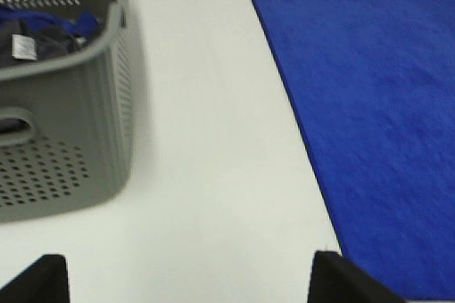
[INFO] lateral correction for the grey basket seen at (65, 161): left
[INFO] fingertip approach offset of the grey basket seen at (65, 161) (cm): 25.1
